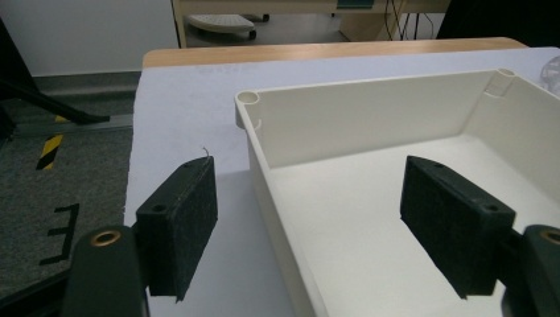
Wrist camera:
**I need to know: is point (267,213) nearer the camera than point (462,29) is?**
Yes

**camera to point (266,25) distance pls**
204.0 cm

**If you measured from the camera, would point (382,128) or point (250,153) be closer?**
Point (250,153)

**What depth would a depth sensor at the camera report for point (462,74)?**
28.5 cm

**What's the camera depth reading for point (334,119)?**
26.9 cm

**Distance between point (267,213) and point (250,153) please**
5.0 cm

